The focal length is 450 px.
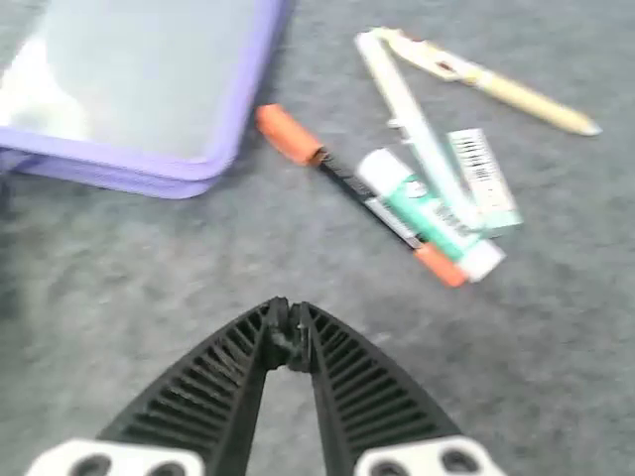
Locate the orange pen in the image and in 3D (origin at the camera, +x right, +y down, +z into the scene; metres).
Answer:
[290,135], at (-0.021, -0.056, 0.242)

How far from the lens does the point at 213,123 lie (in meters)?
0.258

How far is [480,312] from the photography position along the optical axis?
21.8cm

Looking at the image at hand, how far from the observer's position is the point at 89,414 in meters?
0.190

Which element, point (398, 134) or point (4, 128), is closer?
point (4, 128)

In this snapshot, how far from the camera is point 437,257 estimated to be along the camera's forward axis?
8.52 inches

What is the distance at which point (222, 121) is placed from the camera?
231 millimetres

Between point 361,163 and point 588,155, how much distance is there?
0.442ft

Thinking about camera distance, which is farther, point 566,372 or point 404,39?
point 404,39

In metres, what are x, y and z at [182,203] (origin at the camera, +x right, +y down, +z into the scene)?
(-0.076, -0.018, 0.234)

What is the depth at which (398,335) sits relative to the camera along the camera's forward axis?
211mm

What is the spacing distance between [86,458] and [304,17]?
0.294m

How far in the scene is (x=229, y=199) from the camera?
23.7 centimetres

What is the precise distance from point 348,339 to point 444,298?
123 millimetres

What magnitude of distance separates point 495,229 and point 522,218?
1.02 inches

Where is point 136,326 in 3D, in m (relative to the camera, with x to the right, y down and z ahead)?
(-0.088, 0.041, 0.206)

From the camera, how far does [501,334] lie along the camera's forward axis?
21.4 centimetres

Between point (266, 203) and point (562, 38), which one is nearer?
point (266, 203)
